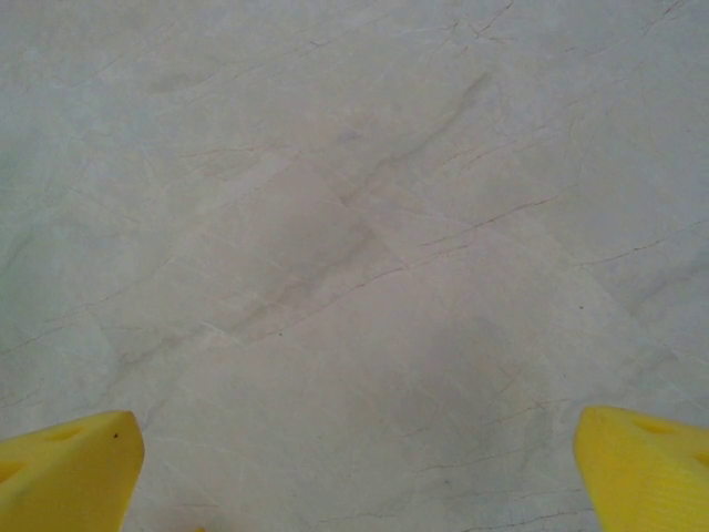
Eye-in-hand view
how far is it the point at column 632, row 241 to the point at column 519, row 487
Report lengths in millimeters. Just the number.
116
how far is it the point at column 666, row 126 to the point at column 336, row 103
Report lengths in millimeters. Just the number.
155
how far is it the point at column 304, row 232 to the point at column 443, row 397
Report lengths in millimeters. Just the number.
105
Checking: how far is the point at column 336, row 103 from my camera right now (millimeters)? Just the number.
232
